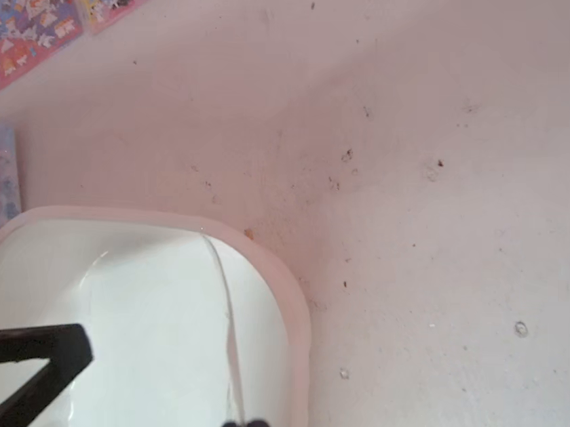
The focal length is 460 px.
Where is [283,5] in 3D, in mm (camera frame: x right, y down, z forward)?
(-2, -105, 242)

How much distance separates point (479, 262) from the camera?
21.4 cm

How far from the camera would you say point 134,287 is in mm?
258

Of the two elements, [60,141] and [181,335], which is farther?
[60,141]

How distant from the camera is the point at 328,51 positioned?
235 mm

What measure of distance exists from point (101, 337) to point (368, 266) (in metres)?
0.157

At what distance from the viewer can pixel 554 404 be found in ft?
0.673

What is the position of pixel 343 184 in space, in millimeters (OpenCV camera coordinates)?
(28, -14, 230)

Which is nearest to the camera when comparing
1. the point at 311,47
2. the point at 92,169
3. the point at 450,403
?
the point at 450,403

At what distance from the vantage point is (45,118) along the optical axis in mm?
280

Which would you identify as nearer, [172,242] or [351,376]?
[351,376]

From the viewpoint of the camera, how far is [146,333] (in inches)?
10.00

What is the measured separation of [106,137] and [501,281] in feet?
0.732

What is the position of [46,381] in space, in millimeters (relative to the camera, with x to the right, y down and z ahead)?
(-94, 61, 175)

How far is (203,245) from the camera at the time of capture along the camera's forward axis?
0.248 m

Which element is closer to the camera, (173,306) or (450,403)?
(450,403)

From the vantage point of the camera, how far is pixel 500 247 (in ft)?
0.697

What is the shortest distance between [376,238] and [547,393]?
9.0 centimetres

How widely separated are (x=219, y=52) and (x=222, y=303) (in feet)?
0.425

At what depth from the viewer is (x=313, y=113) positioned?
0.773 ft

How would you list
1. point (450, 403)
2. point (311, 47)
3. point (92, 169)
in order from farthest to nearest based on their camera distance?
point (92, 169) → point (311, 47) → point (450, 403)

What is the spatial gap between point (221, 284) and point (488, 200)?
0.135 metres

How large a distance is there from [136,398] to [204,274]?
0.077 metres
